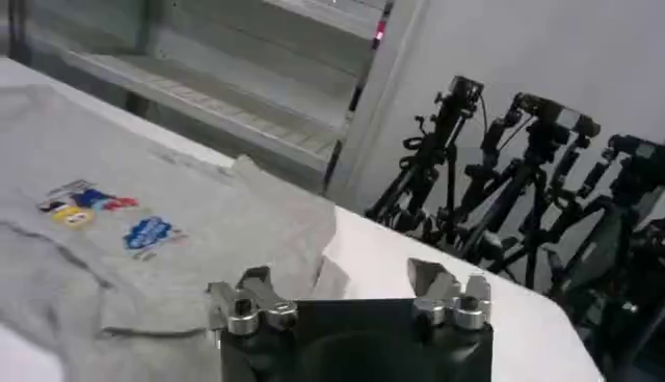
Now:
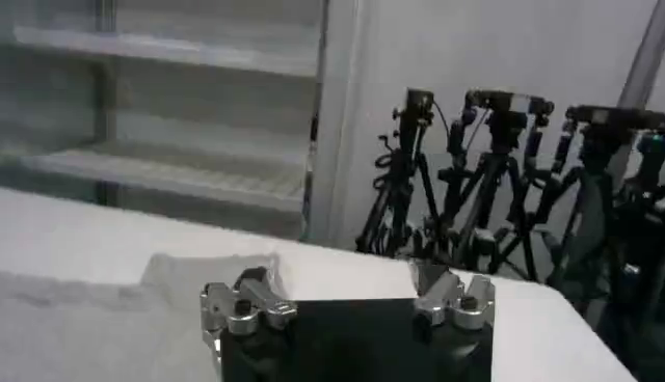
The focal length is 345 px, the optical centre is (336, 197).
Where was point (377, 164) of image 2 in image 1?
[406, 144]
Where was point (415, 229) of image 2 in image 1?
[427, 216]
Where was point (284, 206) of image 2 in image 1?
[307, 161]
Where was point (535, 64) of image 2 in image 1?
[594, 82]
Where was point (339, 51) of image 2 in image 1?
[398, 19]
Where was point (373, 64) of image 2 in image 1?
[428, 42]
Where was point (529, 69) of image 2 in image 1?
[586, 85]
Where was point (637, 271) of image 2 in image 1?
[634, 309]
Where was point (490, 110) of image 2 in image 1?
[535, 117]
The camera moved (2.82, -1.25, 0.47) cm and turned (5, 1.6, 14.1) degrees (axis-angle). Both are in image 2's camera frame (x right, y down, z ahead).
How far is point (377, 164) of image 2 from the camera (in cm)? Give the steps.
Same point in image 1: (406, 144)
Lens distortion: small
With the camera's turn undone = (406, 144) rotated by (-5, -1.6, -14.1) degrees = (384, 160)
Parallax in x = 384 − 377 = 7 px, too small to triangulate
Depth by eye ≈ 120.8 cm
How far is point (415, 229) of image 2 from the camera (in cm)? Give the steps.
Same point in image 1: (427, 216)
Lens distortion: small
With the camera's turn undone = (427, 216) rotated by (-5, -1.6, -14.1) degrees = (423, 224)
Parallax in x = 423 − 415 = 8 px, too small to triangulate
Depth by eye ≈ 105.1 cm
